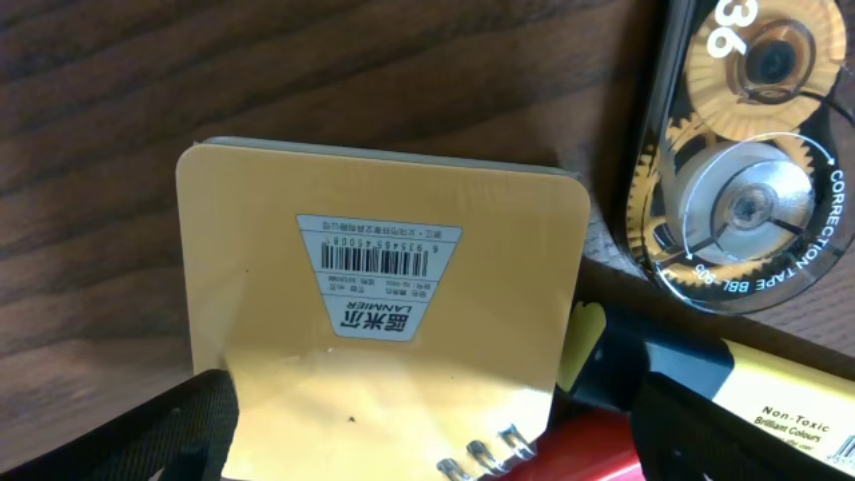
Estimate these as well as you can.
(1) how much do i slide the jaws over and up or down so they're lined up on the correction tape located at (742, 175)
(Unit: cm) Use signs: + is right and down.
Solution: [6.4, -4.6]
(2) If we only count the gripper's forward direction, how far is the correction tape located at (742, 175) from the fingertips? (Unit: cm)
Solution: 1.4
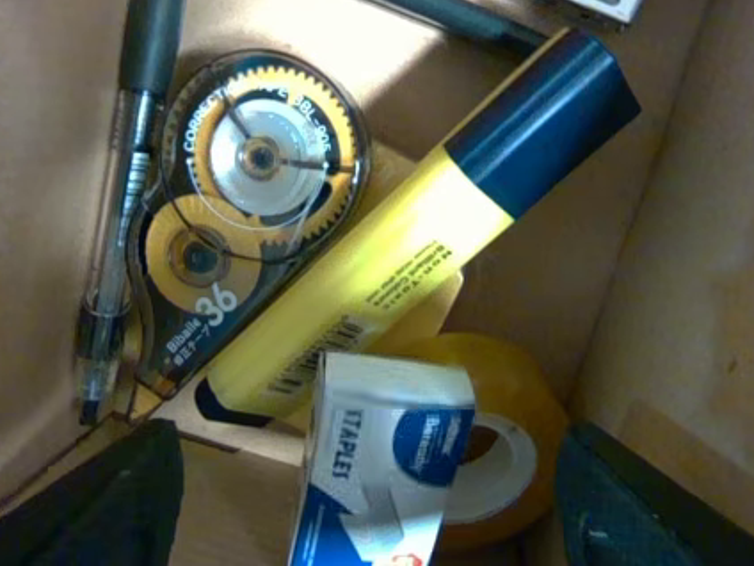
(3) how much do i slide the jaws over and up or down so they're lined up on the correction tape located at (237, 193)
(Unit: cm) Count right and down as positive.
Solution: [-2.9, -2.4]
(4) If we only count the gripper's forward direction, how far is the pen located at (139, 137) from the fingertips? (Unit: cm)
Solution: 7.2
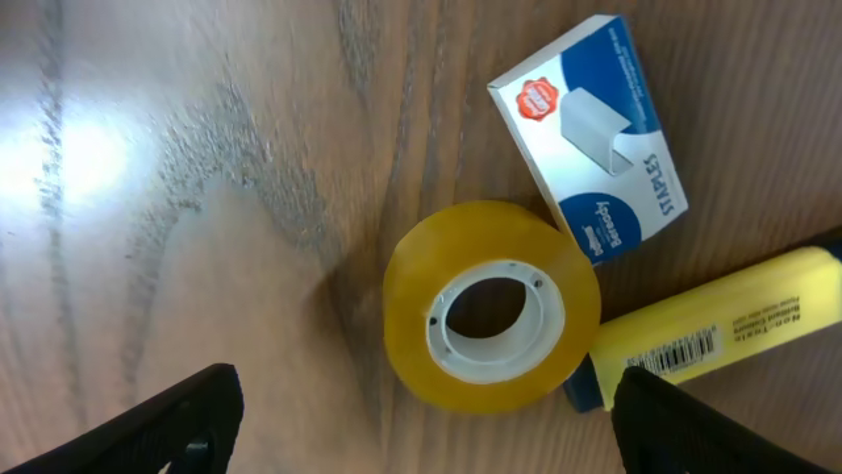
(5) how much do i slide the jaws over and up or down so they're lined up on the blue-and-white staple box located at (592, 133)
(Unit: cm) Positive means right and down.
Solution: [3.9, -5.1]
(6) If we only count the gripper's forward direction, how far is the blue-and-white staple box from the fingertips? (Unit: cm)
Solution: 2.6
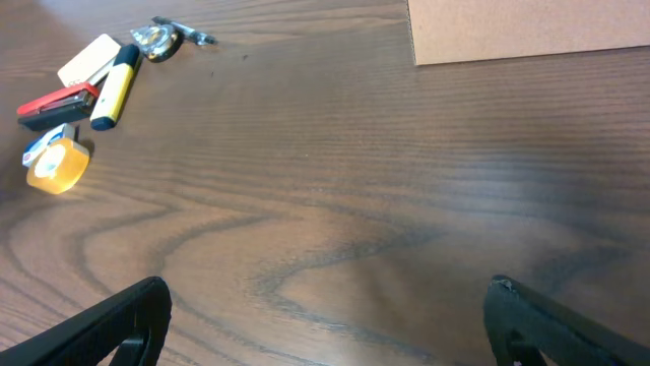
(7) how much do i slide the jaws over and up or down so they're lined up on the container located at (528, 31)
(Unit: cm) Positive means right and down.
Solution: [12.7, -7.2]
(8) If we only count the gripper's forward direction, how far is the container located at (528, 31) from the fingertips? (Unit: cm)
Solution: 15.2
